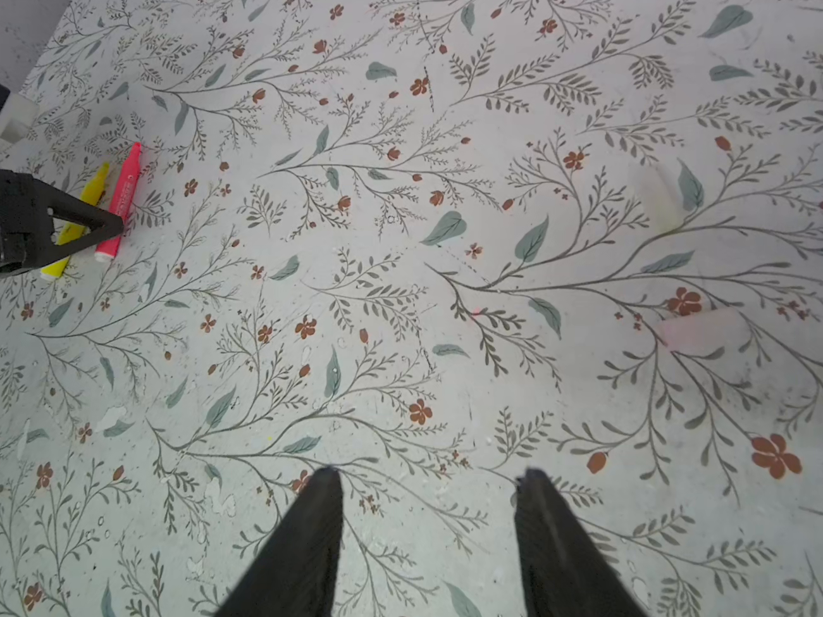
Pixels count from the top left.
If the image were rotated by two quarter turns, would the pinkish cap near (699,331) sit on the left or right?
left
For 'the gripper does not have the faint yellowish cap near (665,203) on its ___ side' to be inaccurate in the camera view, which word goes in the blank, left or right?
right
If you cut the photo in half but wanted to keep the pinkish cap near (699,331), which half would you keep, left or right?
right
